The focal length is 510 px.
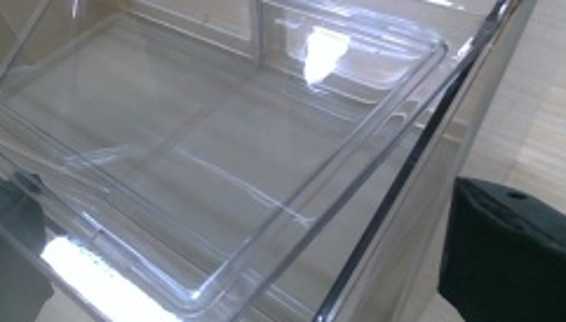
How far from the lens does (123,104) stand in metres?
0.284

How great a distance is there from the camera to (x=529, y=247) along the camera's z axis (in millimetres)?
82

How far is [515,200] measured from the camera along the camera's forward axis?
91mm

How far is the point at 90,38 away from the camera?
1.072 feet

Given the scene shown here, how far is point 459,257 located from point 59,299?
16.4 cm

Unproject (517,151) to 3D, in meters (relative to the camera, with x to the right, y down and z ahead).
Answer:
(0.101, -0.004, 0.241)

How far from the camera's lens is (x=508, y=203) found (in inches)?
3.55

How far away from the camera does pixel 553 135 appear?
25.5cm

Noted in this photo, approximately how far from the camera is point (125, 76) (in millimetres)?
301

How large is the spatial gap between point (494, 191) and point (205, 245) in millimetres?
147

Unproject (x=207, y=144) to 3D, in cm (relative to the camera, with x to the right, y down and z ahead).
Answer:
(-3.9, -0.8, 26.0)

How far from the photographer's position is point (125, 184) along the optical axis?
0.244 metres

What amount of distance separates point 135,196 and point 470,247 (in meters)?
0.178

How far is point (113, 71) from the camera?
30.4cm

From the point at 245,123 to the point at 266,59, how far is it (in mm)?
51

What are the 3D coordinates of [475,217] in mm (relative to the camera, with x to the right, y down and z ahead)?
(32, 10, 92)

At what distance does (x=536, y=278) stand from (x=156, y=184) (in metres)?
0.190
